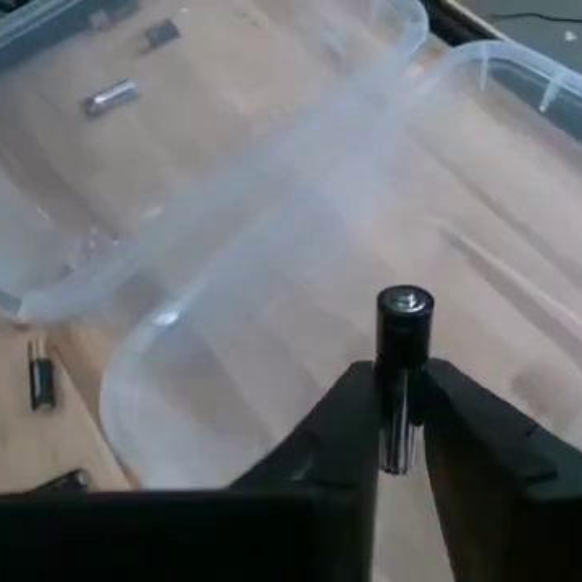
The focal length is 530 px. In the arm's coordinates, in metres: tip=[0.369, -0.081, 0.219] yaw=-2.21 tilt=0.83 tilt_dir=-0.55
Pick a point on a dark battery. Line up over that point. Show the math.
Dark battery: at (404, 330)
Spot straight below the gripper: (405, 382)
Gap right in the picture ≈ 0.001 m
Gap up in the picture ≈ 0.004 m
Picture right, in the arm's axes = (cos(yaw), sin(yaw)) = (cos(-2.21), sin(-2.21)) = (-0.597, -0.803)
Picture up, in the arm's axes = (-sin(yaw), cos(yaw)) = (0.803, -0.597)
Move = gap right × picture right + gap up × picture up = 0.001 × (-0.597, -0.803) + 0.004 × (0.803, -0.597) = (0.003, -0.003) m
New position = tip + move = (0.369, -0.081) + (0.003, -0.003) = (0.372, -0.084) m
Length of the move = √(0.003² + (-0.003)²) = 0.004 m
Lined up to begin with (within 0.02 m)? 0.004 < 0.02, so yes
